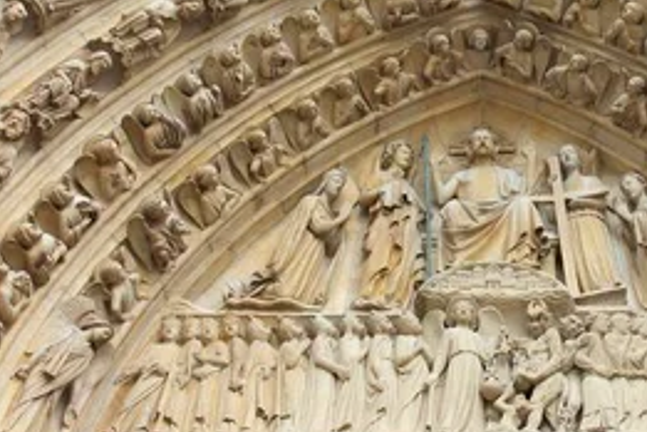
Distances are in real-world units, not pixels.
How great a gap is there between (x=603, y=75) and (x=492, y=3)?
0.91 m

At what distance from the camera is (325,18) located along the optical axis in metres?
7.99

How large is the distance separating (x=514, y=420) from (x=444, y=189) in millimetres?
1936

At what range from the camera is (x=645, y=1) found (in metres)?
7.78

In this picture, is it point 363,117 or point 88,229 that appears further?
point 363,117

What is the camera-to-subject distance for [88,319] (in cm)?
651

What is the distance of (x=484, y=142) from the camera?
803 centimetres

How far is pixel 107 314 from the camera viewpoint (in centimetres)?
668

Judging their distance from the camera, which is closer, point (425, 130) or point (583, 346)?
point (583, 346)

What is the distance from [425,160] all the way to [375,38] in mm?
837

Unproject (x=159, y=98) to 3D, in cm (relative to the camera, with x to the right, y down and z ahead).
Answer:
(-89, -64, 725)

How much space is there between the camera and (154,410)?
644cm

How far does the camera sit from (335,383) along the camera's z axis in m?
6.51

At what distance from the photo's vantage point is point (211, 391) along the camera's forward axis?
6.54 metres

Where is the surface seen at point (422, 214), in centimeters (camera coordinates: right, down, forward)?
(59, -1, 763)

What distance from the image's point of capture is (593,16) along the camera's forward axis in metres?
7.99

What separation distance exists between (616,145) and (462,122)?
1.07m

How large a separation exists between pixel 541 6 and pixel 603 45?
0.50 m

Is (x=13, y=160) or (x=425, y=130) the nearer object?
(x=13, y=160)

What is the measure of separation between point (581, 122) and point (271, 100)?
1.97 metres

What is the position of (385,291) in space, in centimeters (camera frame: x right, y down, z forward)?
(34, 41, 705)
